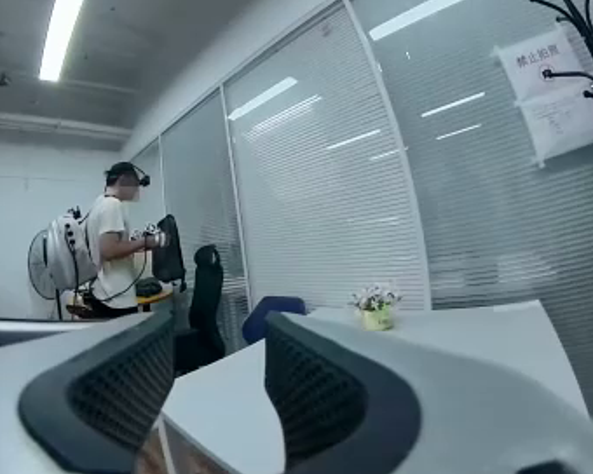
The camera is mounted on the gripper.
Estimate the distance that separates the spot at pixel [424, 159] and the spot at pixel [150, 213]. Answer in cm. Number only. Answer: 267
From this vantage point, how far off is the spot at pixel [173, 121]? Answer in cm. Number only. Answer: 220
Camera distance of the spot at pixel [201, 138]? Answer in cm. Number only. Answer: 198
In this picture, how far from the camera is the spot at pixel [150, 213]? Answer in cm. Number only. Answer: 264
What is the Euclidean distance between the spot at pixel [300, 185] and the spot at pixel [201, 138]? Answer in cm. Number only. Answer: 108
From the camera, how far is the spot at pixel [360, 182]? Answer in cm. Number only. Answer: 129
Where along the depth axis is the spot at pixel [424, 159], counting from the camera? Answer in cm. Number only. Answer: 111
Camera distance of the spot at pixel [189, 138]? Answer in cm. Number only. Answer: 208
